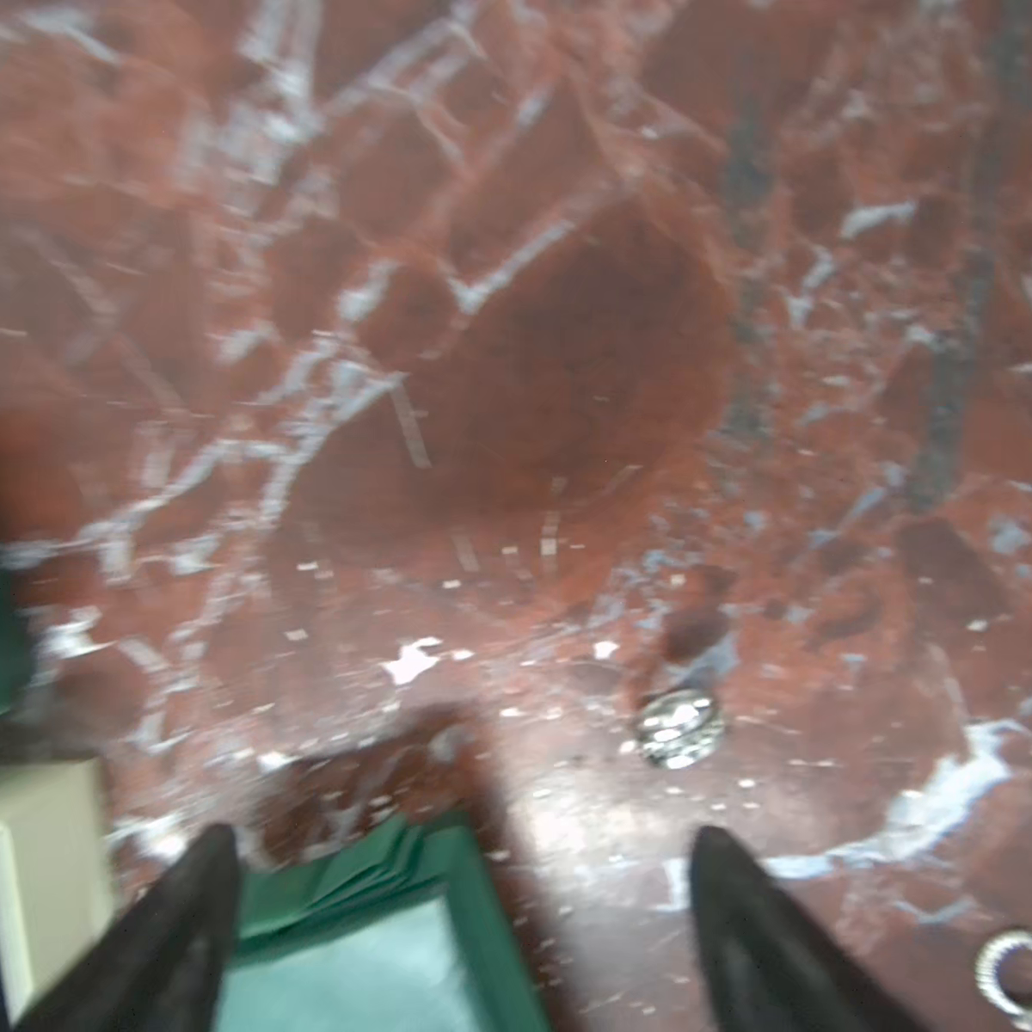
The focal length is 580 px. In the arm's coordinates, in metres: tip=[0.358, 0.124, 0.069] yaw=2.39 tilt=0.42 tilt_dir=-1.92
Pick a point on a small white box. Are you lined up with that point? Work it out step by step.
Small white box: at (27, 811)
Where the gripper would land: (501, 701)
Gap right in the picture ≈ -0.125 m
Gap up in the picture ≈ -0.029 m
Picture right, in the arm's axes = (cos(yaw), sin(yaw)) = (cos(2.39), sin(2.39)) = (-0.731, 0.683)
Picture up, in the arm's axes = (-sin(yaw), cos(yaw)) = (-0.683, -0.731)
Move = gap right × picture right + gap up × picture up = -0.125 × (-0.731, 0.683) + (-0.029) × (-0.683, -0.731) = (0.111, -0.064) m
Target = tip + move = (0.358, 0.124) + (0.111, -0.064) = (0.469, 0.060) m
Length of the move = √(0.111² + (-0.064)²) = 0.128 m
Lined up (within 0.02 m)? 0.128 ≥ 0.02, so no
